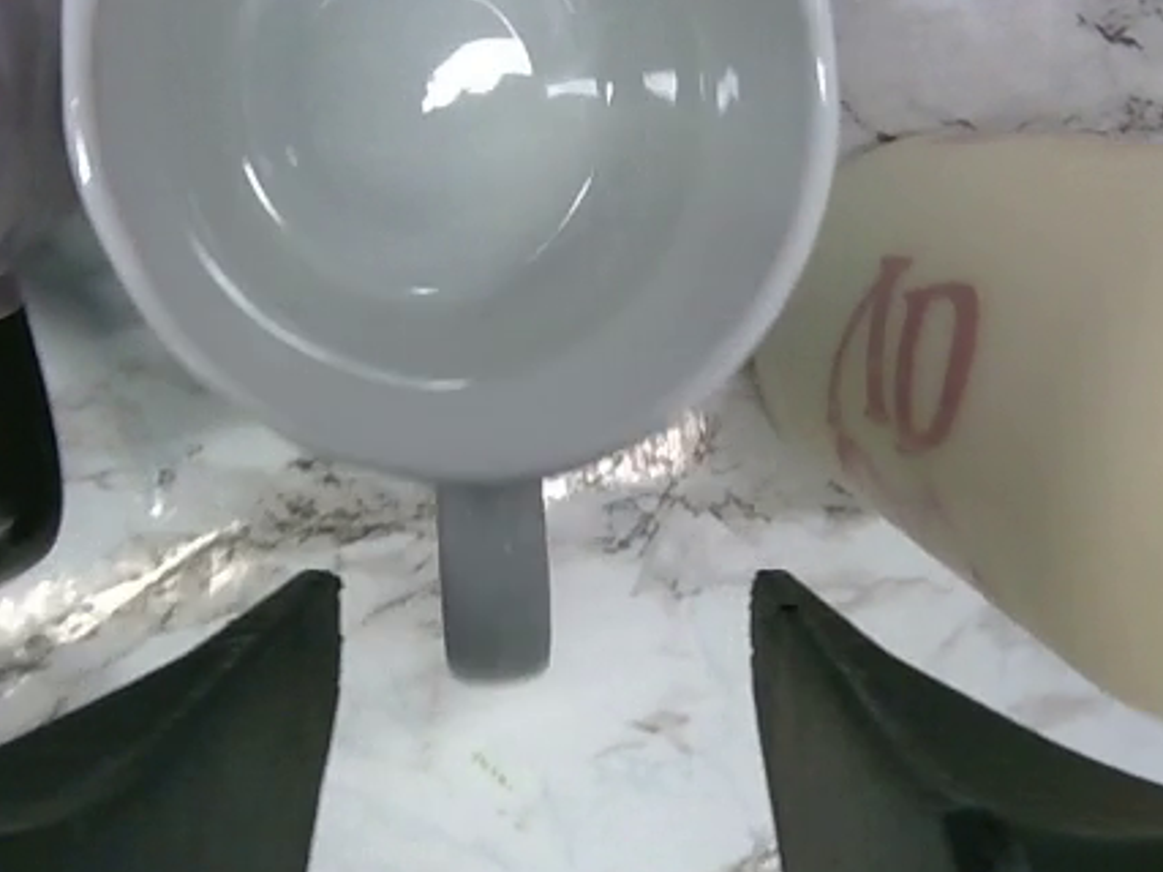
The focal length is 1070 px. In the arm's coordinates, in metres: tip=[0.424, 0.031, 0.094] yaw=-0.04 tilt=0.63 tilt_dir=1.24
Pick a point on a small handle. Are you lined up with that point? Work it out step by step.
Small handle: at (491, 543)
Where the gripper would land if lowered straight down: (542, 593)
Gap right in the picture ≈ -0.007 m
Gap up in the picture ≈ 0.009 m
Picture right, in the arm's axes = (cos(yaw), sin(yaw)) = (cos(-0.04), sin(-0.04)) = (0.999, -0.040)
Picture up, in the arm's axes = (-sin(yaw), cos(yaw)) = (0.040, 0.999)
Move = gap right × picture right + gap up × picture up = -0.007 × (0.999, -0.040) + 0.009 × (0.040, 0.999) = (-0.007, 0.009) m
Target = tip + move = (0.424, 0.031) + (-0.007, 0.009) = (0.417, 0.040) m
Distance to move = √((-0.007)² + 0.009²) = 0.011 m
Lined up (within 0.02 m)? 0.011 < 0.02, so yes
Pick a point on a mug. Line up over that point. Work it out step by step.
Mug: at (450, 83)
Where the gripper would land if lowered straight down: (542, 593)
Gap right in the picture ≈ -0.003 m
Gap up in the picture ≈ 0.073 m
Picture right, in the arm's axes = (cos(yaw), sin(yaw)) = (cos(-0.04), sin(-0.04)) = (0.999, -0.040)
Picture up, in the arm's axes = (-sin(yaw), cos(yaw)) = (0.040, 0.999)
Move = gap right × picture right + gap up × picture up = -0.003 × (0.999, -0.040) + 0.073 × (0.040, 0.999) = (0.000, 0.073) m
Target = tip + move = (0.424, 0.031) + (0.000, 0.073) = (0.424, 0.104) m
Distance to move = √(0.000² + 0.073²) = 0.073 m
Lined up already (within 0.02 m)? 0.073 ≥ 0.02, so no
